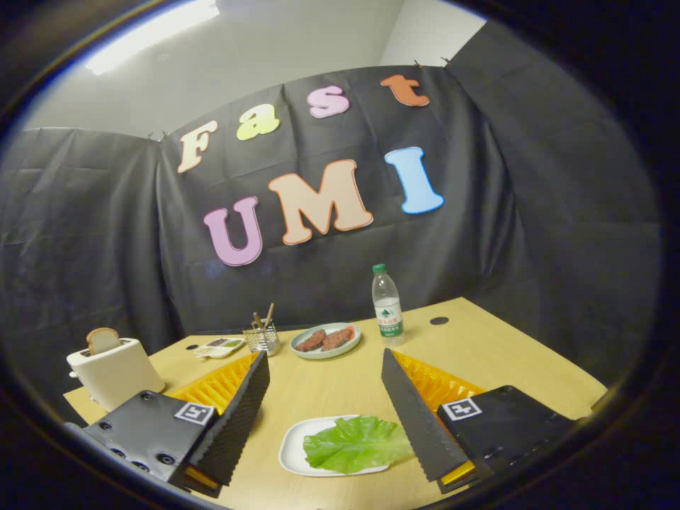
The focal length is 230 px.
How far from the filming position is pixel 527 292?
30.38 inches

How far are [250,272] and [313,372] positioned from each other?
0.66 meters

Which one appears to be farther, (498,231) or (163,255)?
(163,255)

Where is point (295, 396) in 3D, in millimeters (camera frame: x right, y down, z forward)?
(-90, 336, 391)

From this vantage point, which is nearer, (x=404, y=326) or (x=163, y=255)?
(x=404, y=326)

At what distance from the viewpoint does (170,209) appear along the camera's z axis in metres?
1.04

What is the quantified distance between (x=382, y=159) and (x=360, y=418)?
1.00 metres

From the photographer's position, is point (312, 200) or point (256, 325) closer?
point (256, 325)

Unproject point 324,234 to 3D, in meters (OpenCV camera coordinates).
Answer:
(-0.065, -0.095, 0.950)

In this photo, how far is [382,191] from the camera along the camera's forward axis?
35.81 inches

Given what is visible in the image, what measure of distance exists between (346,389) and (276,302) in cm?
66.3

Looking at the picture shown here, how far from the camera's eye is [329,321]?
95.7 centimetres

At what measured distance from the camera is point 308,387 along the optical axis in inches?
16.71

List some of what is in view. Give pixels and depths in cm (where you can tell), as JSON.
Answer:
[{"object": "wire holder", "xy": [261, 338]}, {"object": "water bottle", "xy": [387, 306]}, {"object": "green lettuce leaf", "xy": [357, 443]}, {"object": "small white tray", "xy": [294, 448]}, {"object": "white toaster", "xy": [114, 372]}, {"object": "pale green plate", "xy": [302, 352], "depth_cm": 56.5}]

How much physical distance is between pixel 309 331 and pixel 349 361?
23.8 centimetres

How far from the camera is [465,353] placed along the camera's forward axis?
422 millimetres

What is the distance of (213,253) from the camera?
3.345ft

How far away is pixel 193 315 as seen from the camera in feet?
3.37
